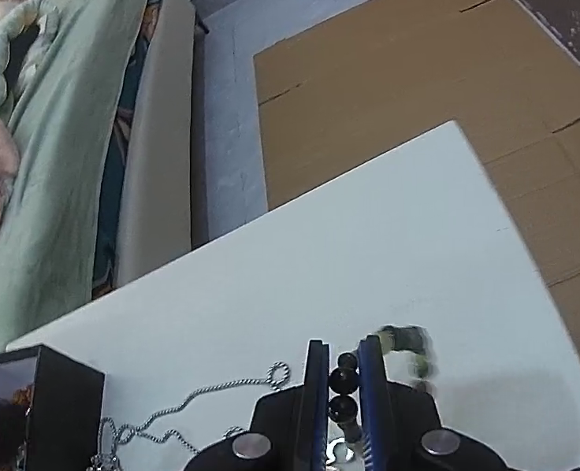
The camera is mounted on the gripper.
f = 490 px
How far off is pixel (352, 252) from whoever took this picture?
Approx. 10.8 in
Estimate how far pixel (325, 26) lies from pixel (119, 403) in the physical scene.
Approx. 47.0 in
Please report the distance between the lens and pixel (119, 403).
Approx. 12.1 in
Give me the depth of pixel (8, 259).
Approx. 20.6 in
